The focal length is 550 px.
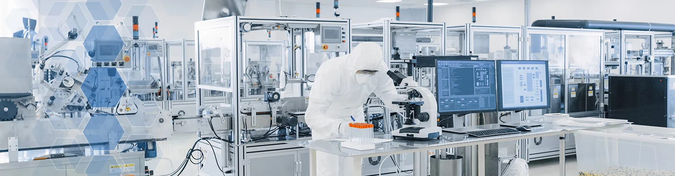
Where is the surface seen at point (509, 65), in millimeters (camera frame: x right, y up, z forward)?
(1038, 133, 3340)

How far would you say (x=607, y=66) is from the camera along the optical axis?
20.1 feet

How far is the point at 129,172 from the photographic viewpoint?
327cm

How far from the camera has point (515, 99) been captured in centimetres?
336

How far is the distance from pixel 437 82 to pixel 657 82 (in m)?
3.50

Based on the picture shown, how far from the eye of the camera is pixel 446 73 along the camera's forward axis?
3.07 meters

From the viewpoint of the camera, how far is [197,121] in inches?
155

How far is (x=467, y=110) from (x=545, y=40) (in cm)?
301

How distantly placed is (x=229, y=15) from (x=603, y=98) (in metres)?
4.14

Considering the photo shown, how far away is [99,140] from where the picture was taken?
3219 mm

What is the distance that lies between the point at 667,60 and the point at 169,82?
6454 millimetres

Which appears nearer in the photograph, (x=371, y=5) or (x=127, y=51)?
(x=127, y=51)

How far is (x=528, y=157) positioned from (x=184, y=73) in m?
4.38

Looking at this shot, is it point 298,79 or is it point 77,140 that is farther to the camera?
point 298,79

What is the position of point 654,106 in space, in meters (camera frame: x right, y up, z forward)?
(3.13, -0.19, 5.46)

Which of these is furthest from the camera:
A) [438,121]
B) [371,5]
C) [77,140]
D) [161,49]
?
[371,5]

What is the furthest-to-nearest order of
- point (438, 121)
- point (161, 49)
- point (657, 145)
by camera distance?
point (161, 49)
point (438, 121)
point (657, 145)

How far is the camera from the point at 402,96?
288cm

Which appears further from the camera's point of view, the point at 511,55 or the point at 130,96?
the point at 511,55

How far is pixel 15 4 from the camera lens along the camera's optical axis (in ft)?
14.8

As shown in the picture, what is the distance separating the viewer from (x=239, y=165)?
4.06m

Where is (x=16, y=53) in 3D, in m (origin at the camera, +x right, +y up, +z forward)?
(-1.88, 0.20, 3.23)

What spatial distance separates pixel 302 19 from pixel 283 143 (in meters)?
0.96
